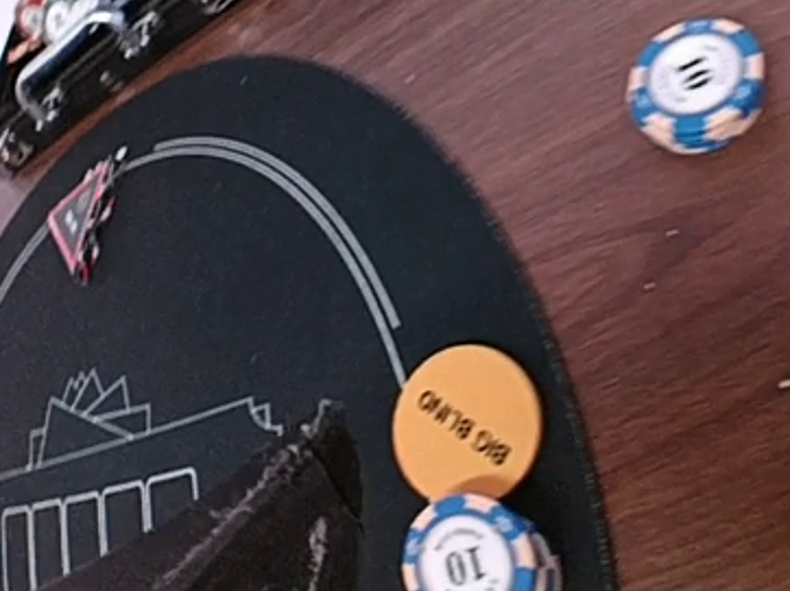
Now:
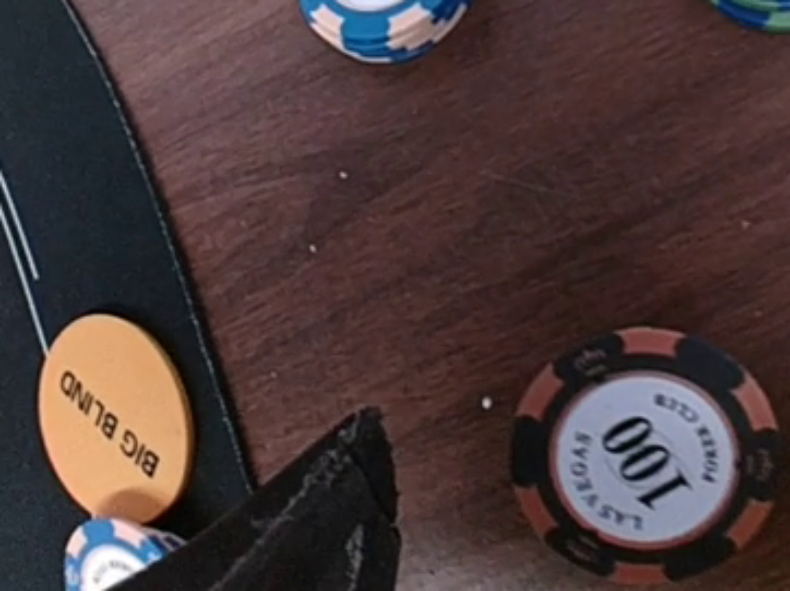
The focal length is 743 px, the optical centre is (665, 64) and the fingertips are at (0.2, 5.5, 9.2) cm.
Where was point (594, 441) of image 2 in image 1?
out of view
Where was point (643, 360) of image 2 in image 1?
out of view
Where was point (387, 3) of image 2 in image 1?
[704, 107]
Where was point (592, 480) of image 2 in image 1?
out of view
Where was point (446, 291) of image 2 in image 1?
[754, 305]
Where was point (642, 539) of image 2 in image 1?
out of view
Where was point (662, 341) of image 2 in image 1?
out of view
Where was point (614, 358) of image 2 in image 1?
out of view
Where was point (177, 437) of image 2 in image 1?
[528, 432]
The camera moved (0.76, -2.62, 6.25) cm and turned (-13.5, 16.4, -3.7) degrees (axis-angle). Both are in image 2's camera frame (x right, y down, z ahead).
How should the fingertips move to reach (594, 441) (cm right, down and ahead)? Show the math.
Same point in image 1: out of view, so can't triangulate
Depth by eye ≈ 9.8 cm
Right of the camera ≈ -1.0 cm
Down from the camera ≈ 5.5 cm
Offset = (right, down, depth) − fingertips = (-1.0, 5.5, 9.8) − (0.2, 5.5, 9.2) = (-1.2, 0.0, 0.6) cm
If I closed now, would that point be between the fingertips? maybe
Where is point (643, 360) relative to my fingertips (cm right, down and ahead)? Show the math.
Same point in image 1: out of view, so can't triangulate
Depth by eye ≈ 10.2 cm
Right of the camera ≈ -0.3 cm
Down from the camera ≈ 4.3 cm
Offset = (right, down, depth) − fingertips = (-0.3, 4.3, 10.2) − (0.2, 5.5, 9.2) = (-0.5, -1.2, 1.0) cm
If I closed now, would that point be between the fingertips? maybe
